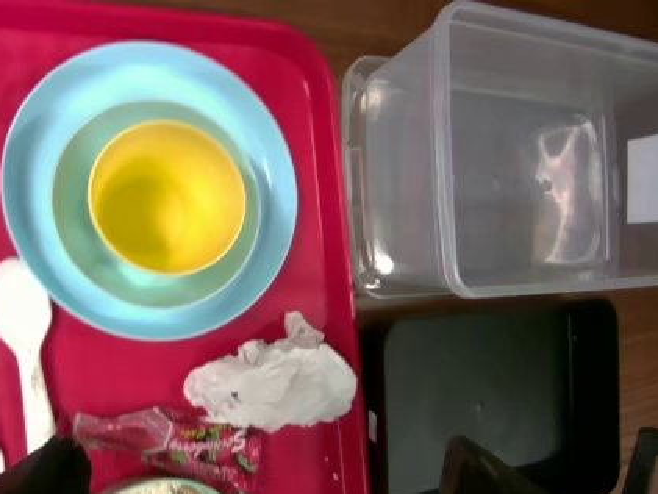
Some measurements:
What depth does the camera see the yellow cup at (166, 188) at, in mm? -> 325 mm.
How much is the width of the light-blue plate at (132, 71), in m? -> 0.185 m.
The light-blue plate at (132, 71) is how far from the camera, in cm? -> 31.6 cm.
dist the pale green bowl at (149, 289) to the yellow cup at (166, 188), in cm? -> 6.6 cm.
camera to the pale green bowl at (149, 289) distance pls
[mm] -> 324 mm.
